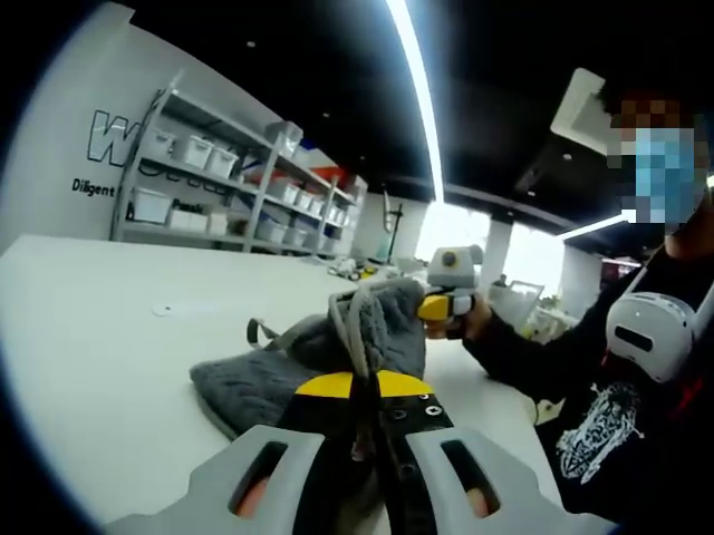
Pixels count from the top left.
pixel column 387, row 105 z-depth: 2.56 m
closest between pixel column 232, row 129 and pixel column 248, row 285: pixel column 248, row 285
nearer item, pixel column 228, row 430 vs pixel column 244, row 235: pixel column 228, row 430
est. distance pixel column 228, row 430 to pixel column 232, row 129: 2.56 m
closest to lens, pixel column 507, row 232 or pixel column 435, row 300: pixel column 435, row 300
